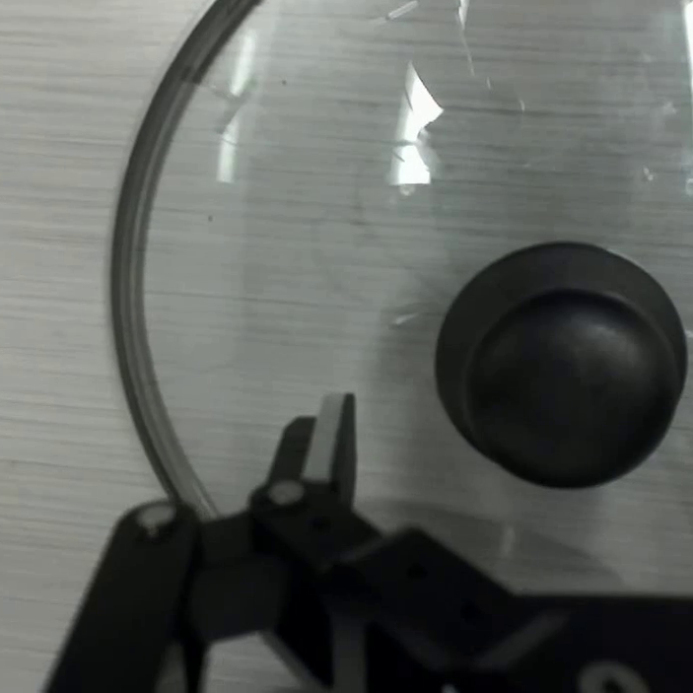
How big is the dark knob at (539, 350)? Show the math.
Real size ≈ 5.7 cm
Endpoints: (450, 306), (672, 417)
Size in the image = √((672 - 450)² + (417 - 306)²) = 248 px
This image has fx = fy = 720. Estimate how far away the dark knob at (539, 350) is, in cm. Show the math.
Depth = focal length · real size / size in the image = 720 · 5.7 / 248 = 16.5 cm
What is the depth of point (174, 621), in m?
0.090
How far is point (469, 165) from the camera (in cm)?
19.8
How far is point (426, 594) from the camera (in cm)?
8.9
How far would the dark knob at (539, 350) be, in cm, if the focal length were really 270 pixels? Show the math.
Depth = focal length · real size / size in the image = 270 · 5.7 / 248 = 6.2 cm
